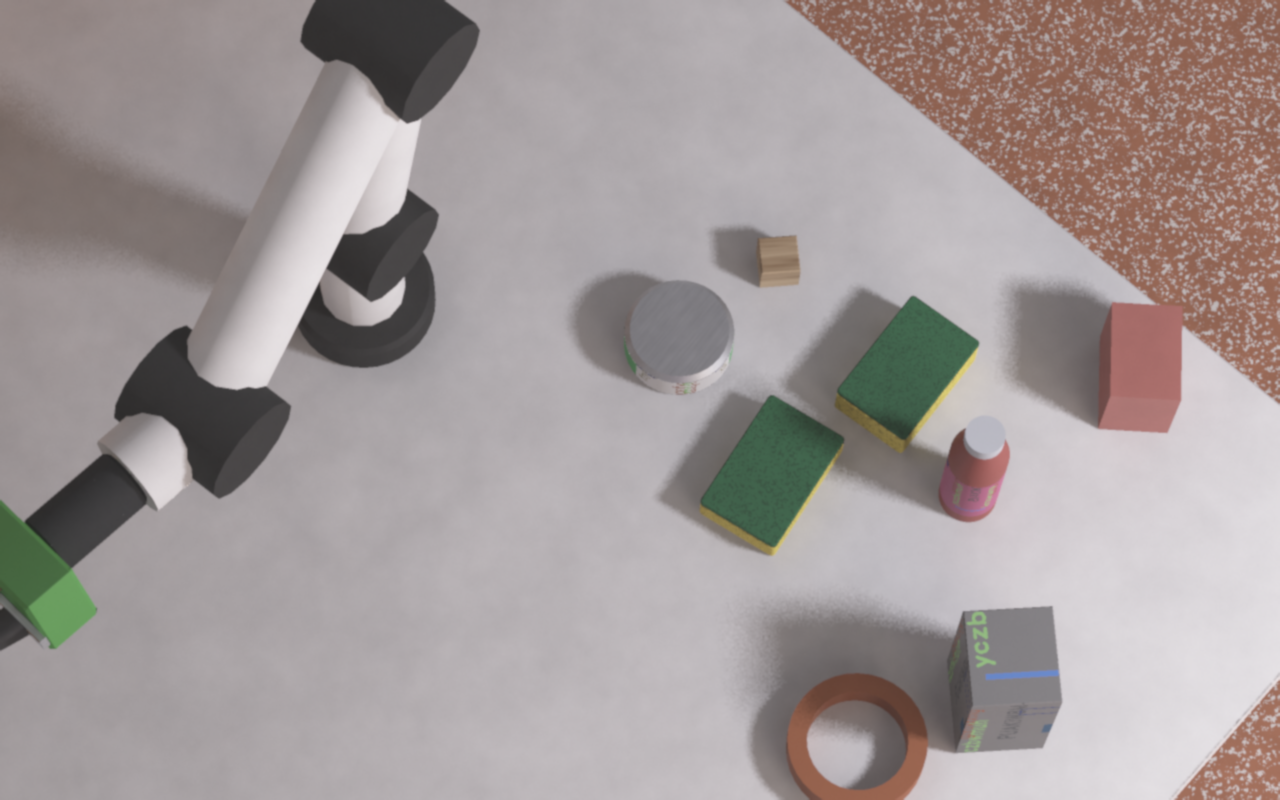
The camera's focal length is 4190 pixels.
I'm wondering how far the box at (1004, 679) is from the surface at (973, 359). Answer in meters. 0.32 m
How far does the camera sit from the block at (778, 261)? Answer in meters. 3.26 m
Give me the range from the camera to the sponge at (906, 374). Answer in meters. 3.22 m
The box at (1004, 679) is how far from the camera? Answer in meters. 3.05 m
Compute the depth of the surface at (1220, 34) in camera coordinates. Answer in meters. 4.28 m
